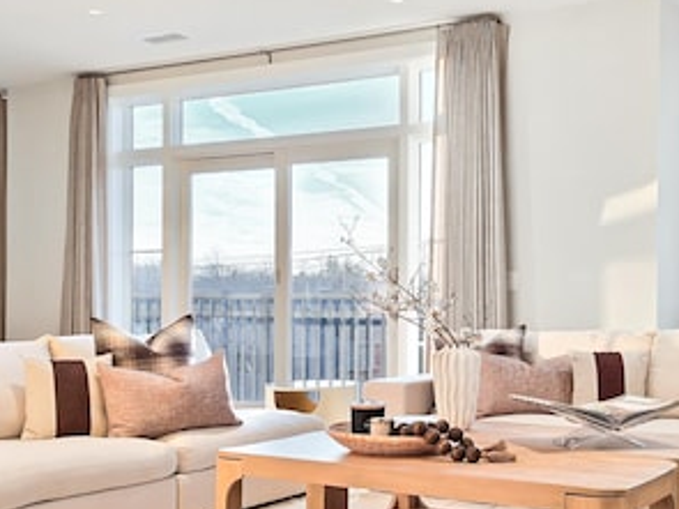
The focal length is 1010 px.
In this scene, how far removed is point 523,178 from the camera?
232 inches

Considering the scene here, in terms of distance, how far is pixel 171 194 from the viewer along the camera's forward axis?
302 inches

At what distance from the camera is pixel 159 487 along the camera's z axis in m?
3.90

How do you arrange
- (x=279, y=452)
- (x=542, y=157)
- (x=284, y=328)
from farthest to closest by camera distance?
1. (x=284, y=328)
2. (x=542, y=157)
3. (x=279, y=452)

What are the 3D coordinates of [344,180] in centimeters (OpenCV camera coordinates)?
(4, -49, 689)

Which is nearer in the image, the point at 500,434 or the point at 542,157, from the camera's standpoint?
the point at 500,434

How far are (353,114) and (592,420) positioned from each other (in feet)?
13.5

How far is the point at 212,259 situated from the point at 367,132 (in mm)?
1574

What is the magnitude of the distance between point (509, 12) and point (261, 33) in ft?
5.33

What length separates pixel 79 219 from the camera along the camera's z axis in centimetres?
773

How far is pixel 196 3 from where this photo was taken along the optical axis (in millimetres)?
6018

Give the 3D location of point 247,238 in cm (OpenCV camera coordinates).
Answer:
(-65, -11, 734)

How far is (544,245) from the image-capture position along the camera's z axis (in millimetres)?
5801

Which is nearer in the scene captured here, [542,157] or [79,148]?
[542,157]

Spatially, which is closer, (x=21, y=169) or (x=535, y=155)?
(x=535, y=155)

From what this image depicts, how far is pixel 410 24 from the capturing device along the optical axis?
6286mm

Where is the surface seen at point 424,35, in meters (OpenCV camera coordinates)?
(0.53, -1.35, 6.33)

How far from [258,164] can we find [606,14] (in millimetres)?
2715

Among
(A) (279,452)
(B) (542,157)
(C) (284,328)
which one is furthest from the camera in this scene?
(C) (284,328)

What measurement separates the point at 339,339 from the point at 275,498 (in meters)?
2.44

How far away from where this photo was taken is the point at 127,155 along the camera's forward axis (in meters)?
7.92

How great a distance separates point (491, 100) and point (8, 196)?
4223mm

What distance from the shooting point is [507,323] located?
5.88 m
